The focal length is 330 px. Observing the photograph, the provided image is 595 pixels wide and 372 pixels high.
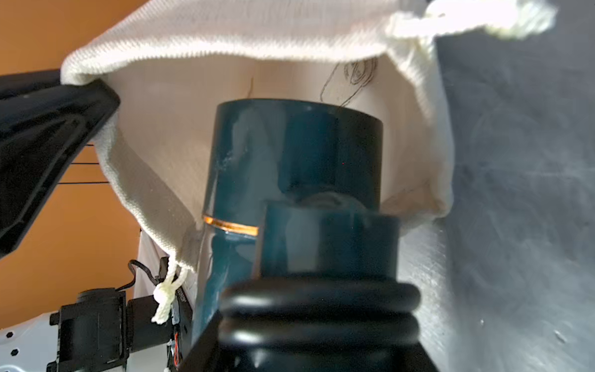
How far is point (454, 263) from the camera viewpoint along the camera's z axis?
0.544ft

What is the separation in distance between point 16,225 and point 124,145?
49mm

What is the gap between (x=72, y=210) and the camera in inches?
27.41

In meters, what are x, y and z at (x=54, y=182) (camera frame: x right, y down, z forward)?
(-0.097, -0.002, 0.139)

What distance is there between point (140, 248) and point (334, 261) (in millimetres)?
780

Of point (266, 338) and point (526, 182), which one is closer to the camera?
point (266, 338)

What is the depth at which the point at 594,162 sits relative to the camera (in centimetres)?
11.8

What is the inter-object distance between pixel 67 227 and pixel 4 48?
0.327 metres

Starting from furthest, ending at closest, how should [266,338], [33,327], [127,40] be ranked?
[33,327] > [127,40] > [266,338]

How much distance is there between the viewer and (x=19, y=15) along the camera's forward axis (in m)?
0.539

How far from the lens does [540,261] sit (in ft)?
0.445

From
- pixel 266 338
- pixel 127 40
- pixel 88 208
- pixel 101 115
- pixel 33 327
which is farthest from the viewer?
pixel 88 208

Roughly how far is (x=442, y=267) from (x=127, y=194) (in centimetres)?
15.2

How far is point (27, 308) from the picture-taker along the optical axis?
2.379 ft

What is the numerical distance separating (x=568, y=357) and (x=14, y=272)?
2.809 feet

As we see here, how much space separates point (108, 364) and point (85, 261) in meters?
0.377

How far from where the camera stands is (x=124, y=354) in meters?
0.455

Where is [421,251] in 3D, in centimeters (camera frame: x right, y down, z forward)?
(6.6, 3.1, 18.0)

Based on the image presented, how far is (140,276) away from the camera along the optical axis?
2.372ft

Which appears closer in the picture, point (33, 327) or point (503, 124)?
point (503, 124)

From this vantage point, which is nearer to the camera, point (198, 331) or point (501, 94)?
point (198, 331)

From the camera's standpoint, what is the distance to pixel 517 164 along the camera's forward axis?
13.9 centimetres

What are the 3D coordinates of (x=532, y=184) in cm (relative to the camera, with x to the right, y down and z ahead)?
(9.7, -0.1, 13.5)
